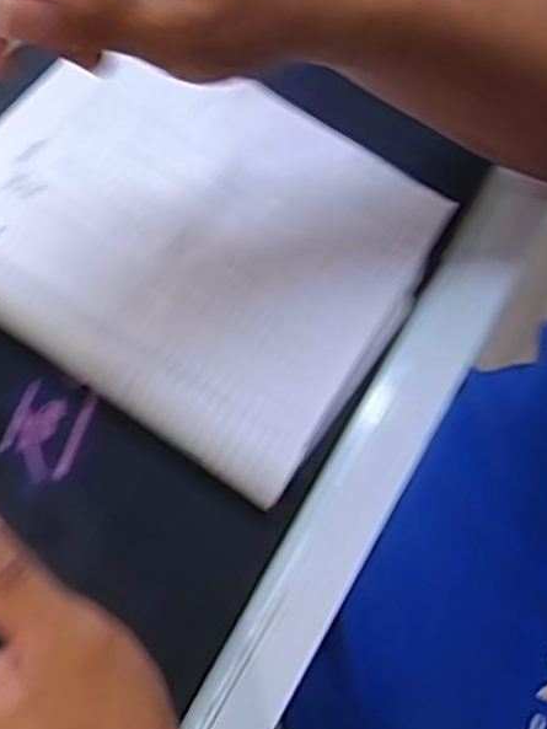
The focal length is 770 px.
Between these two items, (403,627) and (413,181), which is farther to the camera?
(413,181)

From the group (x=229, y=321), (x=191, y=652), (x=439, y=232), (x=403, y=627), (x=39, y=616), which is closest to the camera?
(x=39, y=616)

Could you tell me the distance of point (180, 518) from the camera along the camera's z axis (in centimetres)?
39.1

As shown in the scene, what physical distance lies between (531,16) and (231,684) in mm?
340

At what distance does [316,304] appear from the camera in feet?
1.397

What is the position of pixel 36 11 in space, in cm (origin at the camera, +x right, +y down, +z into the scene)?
(-7.7, -11.4, 23.7)

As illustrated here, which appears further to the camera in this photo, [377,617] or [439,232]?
[439,232]

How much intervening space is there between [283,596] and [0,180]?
0.890 ft

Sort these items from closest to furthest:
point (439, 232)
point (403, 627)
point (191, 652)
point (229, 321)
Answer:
point (403, 627)
point (191, 652)
point (229, 321)
point (439, 232)

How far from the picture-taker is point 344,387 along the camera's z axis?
0.415 m

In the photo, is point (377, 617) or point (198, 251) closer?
point (377, 617)

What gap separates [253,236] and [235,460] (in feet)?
0.427

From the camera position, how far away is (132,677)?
0.272 m

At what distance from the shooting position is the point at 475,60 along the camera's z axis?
13.54 inches

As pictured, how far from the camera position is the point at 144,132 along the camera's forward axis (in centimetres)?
44.7

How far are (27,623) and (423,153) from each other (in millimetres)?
343

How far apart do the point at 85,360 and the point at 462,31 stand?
237 millimetres

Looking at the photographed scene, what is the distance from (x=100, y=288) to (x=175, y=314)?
0.043m

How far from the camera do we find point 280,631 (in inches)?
14.80

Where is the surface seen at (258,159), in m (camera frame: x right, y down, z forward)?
(-0.009, -0.123, 0.453)

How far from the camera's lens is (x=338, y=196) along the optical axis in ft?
1.484

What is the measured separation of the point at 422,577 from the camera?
0.333 metres

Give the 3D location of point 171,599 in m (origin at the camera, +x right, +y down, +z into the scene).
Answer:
(-0.050, 0.113, 0.376)
